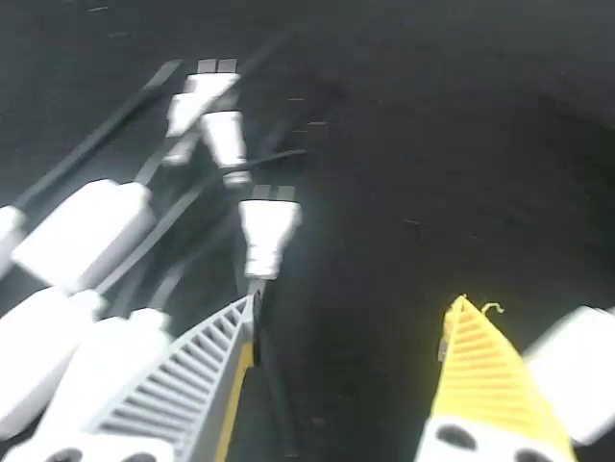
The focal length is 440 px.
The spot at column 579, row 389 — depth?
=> 17.3 cm
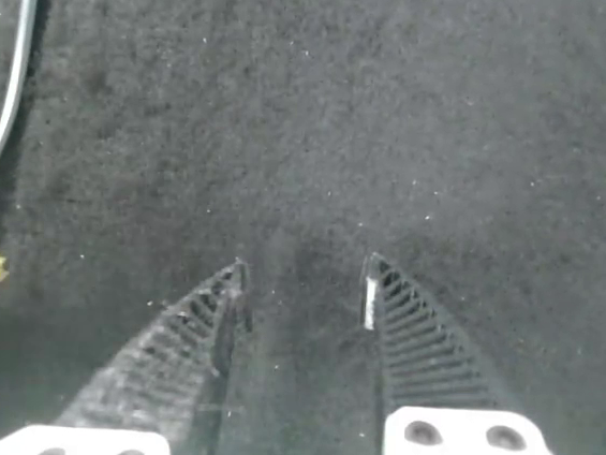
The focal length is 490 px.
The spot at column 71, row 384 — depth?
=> 14.6 cm
